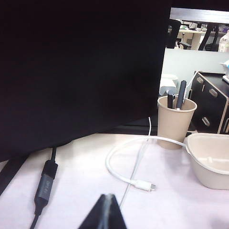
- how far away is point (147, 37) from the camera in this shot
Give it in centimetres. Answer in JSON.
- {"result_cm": 35.6}
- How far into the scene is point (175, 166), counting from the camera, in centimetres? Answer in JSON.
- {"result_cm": 38.6}
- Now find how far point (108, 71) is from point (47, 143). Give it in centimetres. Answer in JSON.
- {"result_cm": 14.9}
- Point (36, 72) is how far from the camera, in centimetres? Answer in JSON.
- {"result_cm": 28.7}
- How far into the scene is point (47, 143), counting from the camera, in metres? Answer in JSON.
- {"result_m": 0.349}
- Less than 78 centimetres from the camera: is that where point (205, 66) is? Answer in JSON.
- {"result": true}
